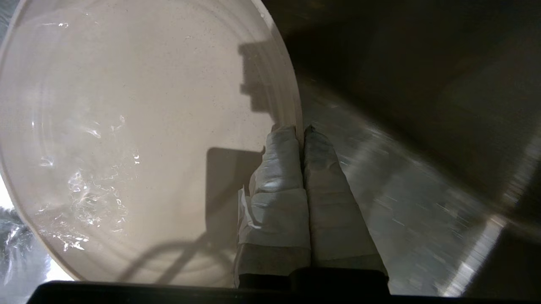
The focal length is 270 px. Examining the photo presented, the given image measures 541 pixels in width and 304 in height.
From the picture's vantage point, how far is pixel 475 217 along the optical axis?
246 millimetres

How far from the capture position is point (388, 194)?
23.6 cm

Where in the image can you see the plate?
(126, 126)

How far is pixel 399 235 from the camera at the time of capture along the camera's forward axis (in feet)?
0.78

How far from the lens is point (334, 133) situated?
0.24 metres

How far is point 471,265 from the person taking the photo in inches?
9.67

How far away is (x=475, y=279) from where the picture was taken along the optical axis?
0.25m
